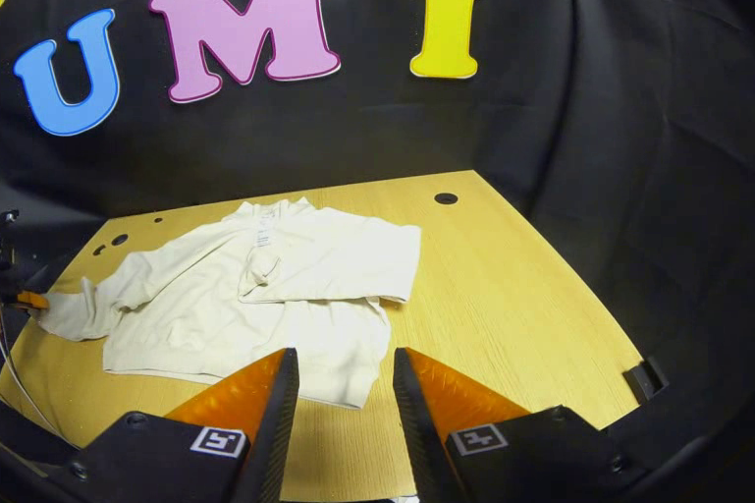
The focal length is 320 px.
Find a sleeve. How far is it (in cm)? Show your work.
Location: (342, 255)
Endpoints: (249, 255), (418, 255)
Size in pixels = 418 - 249 = 169 px
True size ≈ 30.9 cm
Depth = focal length × true size / size in pixels = 320 × 30.9 / 169 = 58.5 cm
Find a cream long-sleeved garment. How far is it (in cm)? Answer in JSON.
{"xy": [272, 280], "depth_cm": 52.8}
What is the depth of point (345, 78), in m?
0.610
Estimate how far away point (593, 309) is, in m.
0.350
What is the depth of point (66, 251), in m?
0.691
